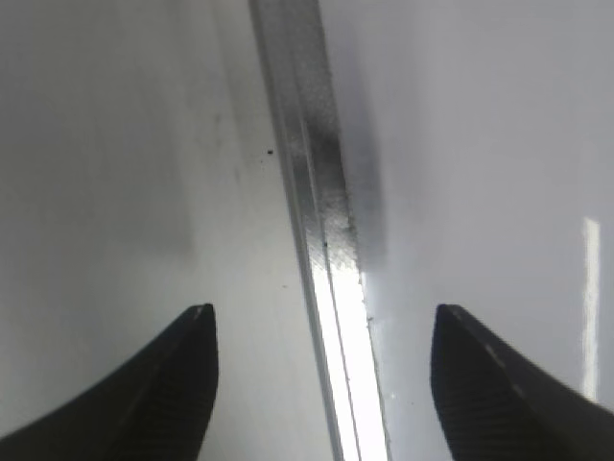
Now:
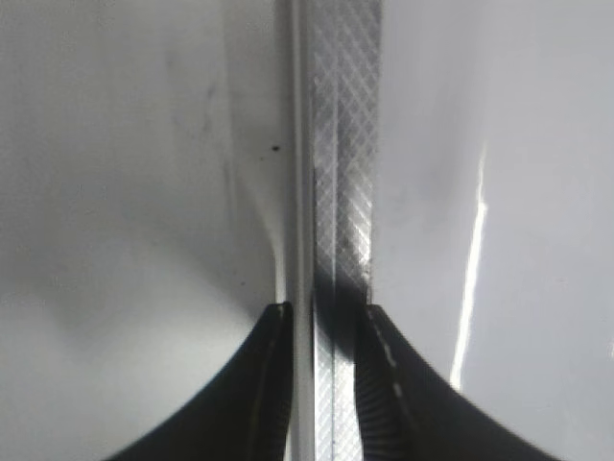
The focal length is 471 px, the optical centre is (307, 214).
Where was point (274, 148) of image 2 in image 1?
[269, 152]
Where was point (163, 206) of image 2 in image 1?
[192, 198]
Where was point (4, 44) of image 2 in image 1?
[86, 102]
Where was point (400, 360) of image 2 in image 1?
on the gripper
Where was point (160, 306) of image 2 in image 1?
[199, 275]
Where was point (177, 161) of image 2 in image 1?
[199, 166]
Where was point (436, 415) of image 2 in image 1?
on the gripper
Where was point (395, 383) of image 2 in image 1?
on the gripper
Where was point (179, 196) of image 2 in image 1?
[203, 191]
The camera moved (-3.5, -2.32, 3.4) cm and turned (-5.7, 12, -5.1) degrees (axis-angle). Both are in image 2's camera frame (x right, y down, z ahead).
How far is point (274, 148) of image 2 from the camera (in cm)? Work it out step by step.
Same point in image 1: (269, 152)
Lens distortion: small
With the camera's turn undone = (269, 152) rotated by (5.7, -12, 5.1) degrees = (173, 92)
Disparity in x = 173 - 274 = -101 px
Pixels from centre = 173 - 307 = -134 px
Depth = (focal length * move right - pixels from centre * move ahead) / disparity = (471 * (-3.5) - (-134) * 3.4) / (-101) = (-1648.5 - (-455.6)) / (-101) = -1192.9 / (-101) = 11.8 cm
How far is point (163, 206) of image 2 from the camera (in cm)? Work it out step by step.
Same point in image 1: (192, 198)
Lens distortion: small
With the camera's turn undone = (192, 198) rotated by (5.7, -12, 5.1) degrees = (83, 132)
Disparity in x = 83 - 163 = -80 px
Pixels from centre = 83 - 307 = -224 px
Depth = (focal length * move right - pixels from centre * move ahead) / disparity = (471 * (-3.5) - (-224) * 3.4) / (-80) = (-1648.5 - (-761.6)) / (-80) = -886.9 / (-80) = 11.1 cm
